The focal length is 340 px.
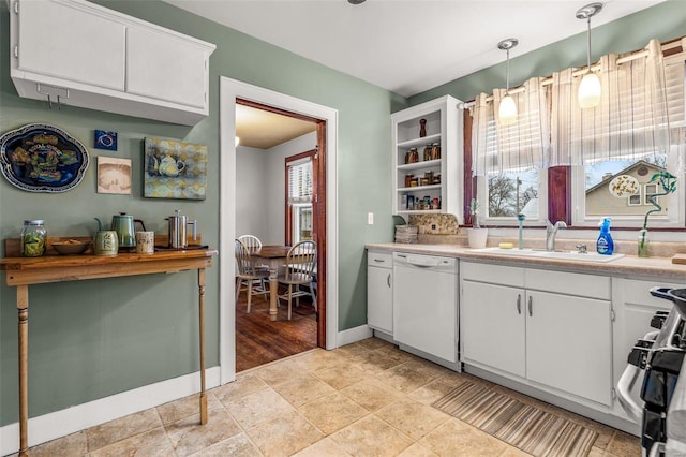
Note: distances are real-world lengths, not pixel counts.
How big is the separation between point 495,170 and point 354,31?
1.61 meters

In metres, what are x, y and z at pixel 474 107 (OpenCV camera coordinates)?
(1.16, -1.07, 3.03)

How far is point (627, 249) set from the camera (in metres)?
2.31

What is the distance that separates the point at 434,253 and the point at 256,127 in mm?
3553

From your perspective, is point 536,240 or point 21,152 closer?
point 21,152

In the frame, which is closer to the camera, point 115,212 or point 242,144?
point 115,212

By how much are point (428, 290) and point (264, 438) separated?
5.15 ft

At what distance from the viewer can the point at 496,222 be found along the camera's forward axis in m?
3.06

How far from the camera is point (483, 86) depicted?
10.1 ft

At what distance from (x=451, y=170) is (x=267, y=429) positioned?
2.49m

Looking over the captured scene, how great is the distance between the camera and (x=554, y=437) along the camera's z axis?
72.6 inches

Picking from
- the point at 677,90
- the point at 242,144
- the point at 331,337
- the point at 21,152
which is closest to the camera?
the point at 21,152

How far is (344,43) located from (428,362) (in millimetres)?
2652

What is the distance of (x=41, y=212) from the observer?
70.5 inches

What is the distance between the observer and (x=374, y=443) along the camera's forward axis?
1.80 meters

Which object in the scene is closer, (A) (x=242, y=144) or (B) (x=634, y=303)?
(B) (x=634, y=303)

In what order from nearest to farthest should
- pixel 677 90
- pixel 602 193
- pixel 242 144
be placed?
1. pixel 677 90
2. pixel 602 193
3. pixel 242 144

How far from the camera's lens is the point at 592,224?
251cm

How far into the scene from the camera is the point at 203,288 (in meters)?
1.99

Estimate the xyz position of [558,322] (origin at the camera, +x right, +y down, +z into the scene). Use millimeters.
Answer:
(1293, 561, 2045)

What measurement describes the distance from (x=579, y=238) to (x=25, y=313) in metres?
3.34

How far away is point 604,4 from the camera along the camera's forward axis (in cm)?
217

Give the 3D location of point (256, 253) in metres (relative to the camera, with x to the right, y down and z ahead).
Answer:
(-1.08, 0.32, 4.27)
